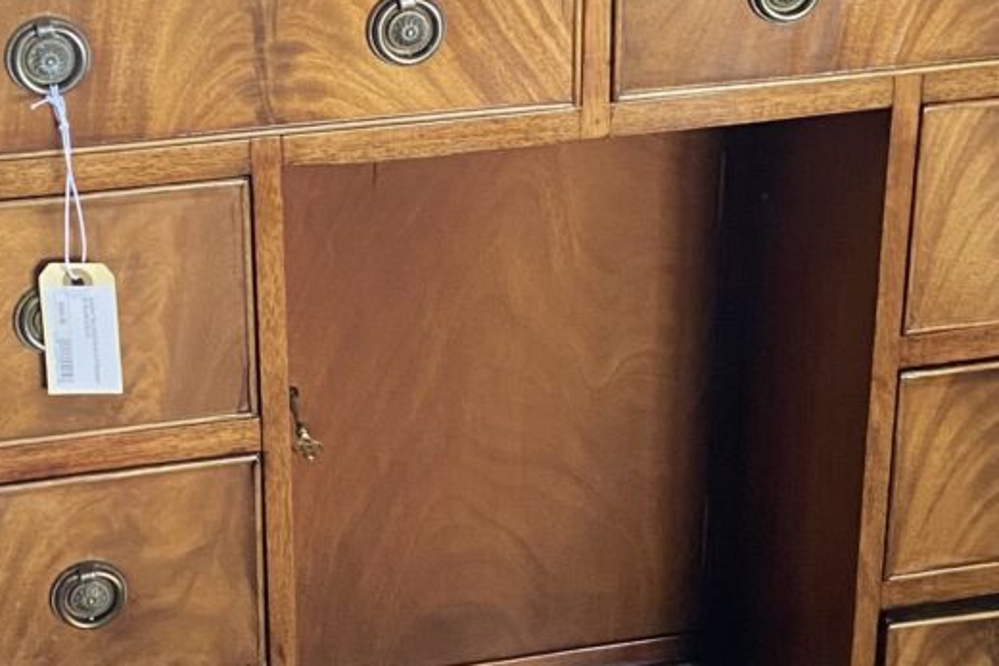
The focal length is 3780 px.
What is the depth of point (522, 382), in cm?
240.0
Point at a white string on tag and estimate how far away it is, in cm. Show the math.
Location: (69, 183)
Endpoints: (54, 87), (77, 279)
Apparent size = sqrt((77 - 54)^2 + (279 - 87)^2) = 193 px
Actual size ≈ 10.0 cm
Depth = focal length * actual size / apparent size = 3780 * 10.0 / 193 = 195.9 cm
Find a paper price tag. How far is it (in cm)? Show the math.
Location: (79, 329)
Endpoints: (73, 265), (89, 394)
Apparent size = sqrt((89 - 73)^2 + (394 - 265)^2) = 130 px
Actual size ≈ 6.8 cm
Depth = focal length * actual size / apparent size = 3780 * 6.8 / 130 = 197.7 cm
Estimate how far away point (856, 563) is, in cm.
221.8
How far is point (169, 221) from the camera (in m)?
1.982
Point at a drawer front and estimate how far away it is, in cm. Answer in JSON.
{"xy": [213, 27], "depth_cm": 193.6}
